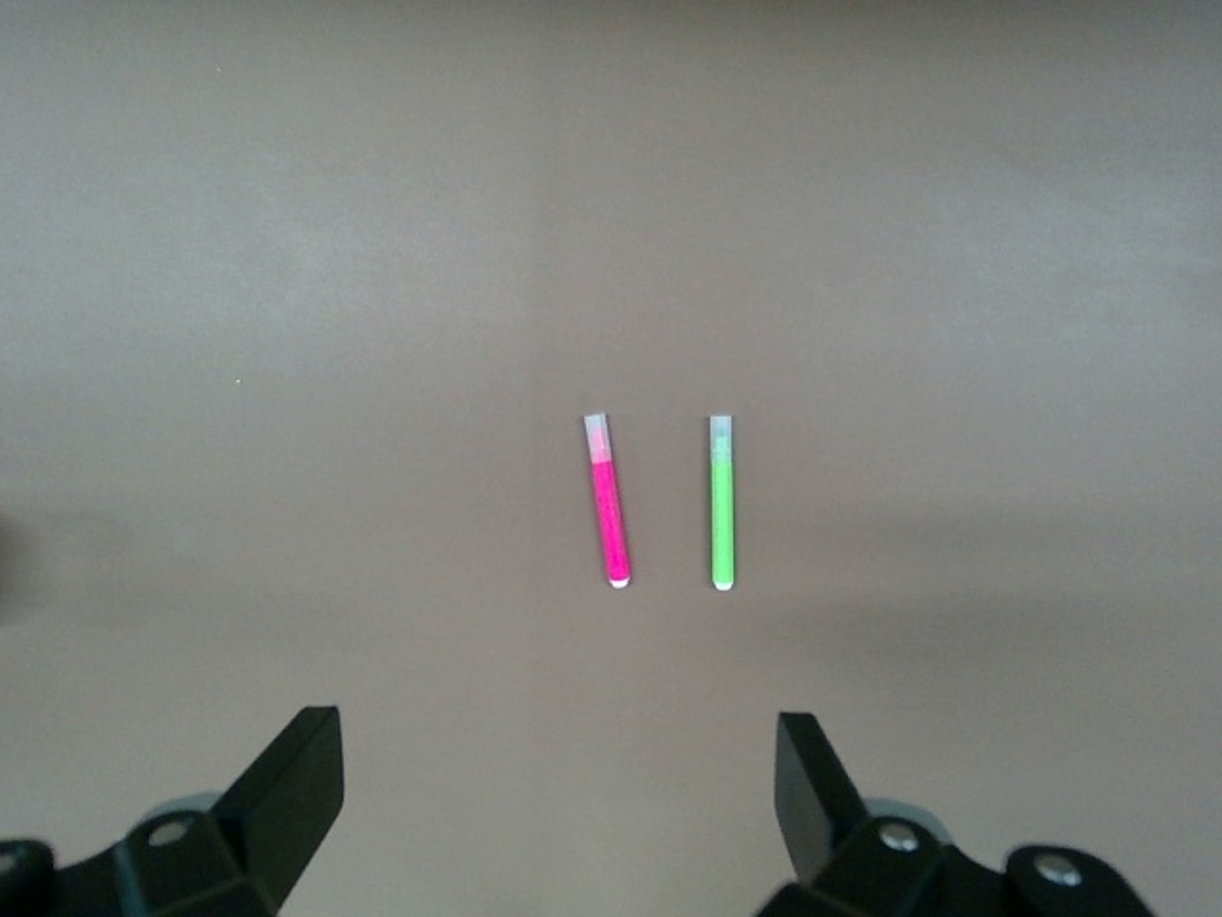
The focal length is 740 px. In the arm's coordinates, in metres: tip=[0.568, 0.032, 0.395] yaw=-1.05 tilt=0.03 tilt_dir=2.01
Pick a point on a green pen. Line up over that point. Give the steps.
Green pen: at (718, 425)
Spot straight below the gripper: (612, 482)
Gap right in the image ≈ 0.078 m
Gap up in the image ≈ 0.042 m
Image right, in the arm's axes = (cos(yaw), sin(yaw)) = (cos(-1.05), sin(-1.05)) = (0.498, -0.867)
Image up, in the arm's axes = (-sin(yaw), cos(yaw)) = (0.867, 0.498)
Move = gap right · image right + gap up · image up = 0.078 · (0.498, -0.867) + 0.042 · (0.867, 0.498) = (0.075, -0.047) m
Goal = tip + move = (0.568, 0.032) + (0.075, -0.047) = (0.643, -0.015) m
Distance to move = √(0.075² + (-0.047)²) = 0.089 m
Lined up to begin with (within 0.02 m)? 0.089 ≥ 0.02, so no
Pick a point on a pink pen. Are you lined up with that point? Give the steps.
Pink pen: at (596, 425)
Spot straight below the gripper: (612, 482)
Gap right in the image ≈ -0.011 m
Gap up in the image ≈ 0.042 m
Image right, in the arm's axes = (cos(yaw), sin(yaw)) = (cos(-1.05), sin(-1.05)) = (0.498, -0.867)
Image up, in the arm's axes = (-sin(yaw), cos(yaw)) = (0.867, 0.498)
Move = gap right · image right + gap up · image up = -0.011 · (0.498, -0.867) + 0.042 · (0.867, 0.498) = (0.031, 0.030) m
Goal = tip + move = (0.568, 0.032) + (0.031, 0.030) = (0.599, 0.062) m
Distance to move = √(0.031² + 0.030²) = 0.043 m
Lined up (within 0.02 m)? 0.043 ≥ 0.02, so no
